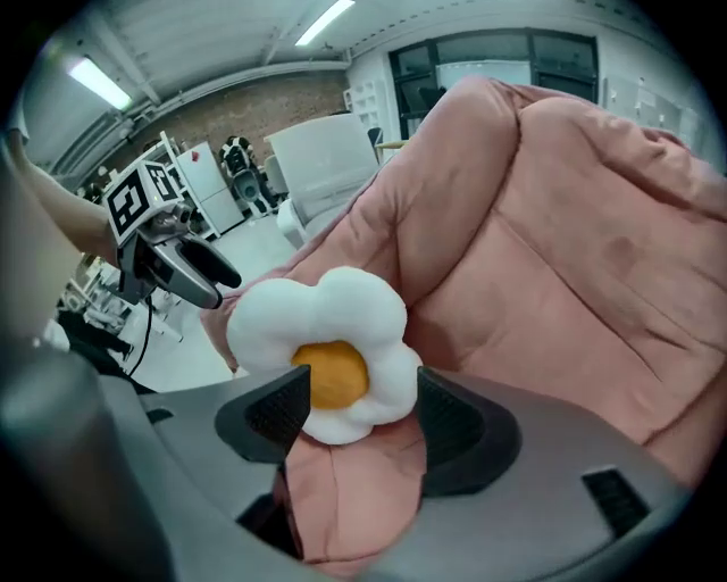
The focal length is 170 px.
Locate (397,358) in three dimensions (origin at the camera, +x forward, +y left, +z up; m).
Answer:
(0.227, -0.045, -0.099)

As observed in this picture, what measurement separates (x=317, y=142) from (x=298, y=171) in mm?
168

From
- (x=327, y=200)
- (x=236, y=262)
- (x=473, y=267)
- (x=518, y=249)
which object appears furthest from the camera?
(x=236, y=262)

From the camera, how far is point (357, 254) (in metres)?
0.25

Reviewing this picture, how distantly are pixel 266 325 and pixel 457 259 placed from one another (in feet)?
0.91

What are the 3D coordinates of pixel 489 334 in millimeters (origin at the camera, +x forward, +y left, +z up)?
(199, -168, -64)

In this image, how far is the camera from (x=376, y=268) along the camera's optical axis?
0.26 metres

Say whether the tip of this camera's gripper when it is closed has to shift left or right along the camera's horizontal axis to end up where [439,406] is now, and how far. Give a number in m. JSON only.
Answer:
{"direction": "right", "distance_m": 0.040}

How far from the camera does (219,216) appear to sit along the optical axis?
7.613ft

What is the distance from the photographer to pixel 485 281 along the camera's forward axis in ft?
0.68

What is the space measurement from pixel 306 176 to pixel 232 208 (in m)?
2.81

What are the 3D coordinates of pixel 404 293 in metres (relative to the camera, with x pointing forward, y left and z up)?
(0.293, -0.070, -0.011)

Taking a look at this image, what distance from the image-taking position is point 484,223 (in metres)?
0.21

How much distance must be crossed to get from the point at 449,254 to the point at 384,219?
0.350 ft

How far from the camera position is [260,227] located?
7.533 feet

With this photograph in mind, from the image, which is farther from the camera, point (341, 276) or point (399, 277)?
point (399, 277)

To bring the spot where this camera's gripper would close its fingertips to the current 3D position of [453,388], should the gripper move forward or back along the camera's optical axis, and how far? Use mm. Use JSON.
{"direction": "back", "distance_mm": 47}

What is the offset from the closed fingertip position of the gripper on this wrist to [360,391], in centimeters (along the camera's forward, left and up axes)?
(12.6, -0.1, -10.1)

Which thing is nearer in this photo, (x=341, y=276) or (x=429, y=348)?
(x=341, y=276)

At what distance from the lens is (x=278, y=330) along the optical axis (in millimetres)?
197

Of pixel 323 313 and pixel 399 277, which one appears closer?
pixel 323 313

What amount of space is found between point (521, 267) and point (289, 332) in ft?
0.99

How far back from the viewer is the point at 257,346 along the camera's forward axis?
0.19m

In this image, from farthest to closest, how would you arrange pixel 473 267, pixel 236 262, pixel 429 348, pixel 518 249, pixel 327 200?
1. pixel 236 262
2. pixel 327 200
3. pixel 429 348
4. pixel 473 267
5. pixel 518 249

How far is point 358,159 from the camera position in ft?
2.40

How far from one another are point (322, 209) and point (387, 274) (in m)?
0.70

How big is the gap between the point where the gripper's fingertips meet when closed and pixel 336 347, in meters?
0.13
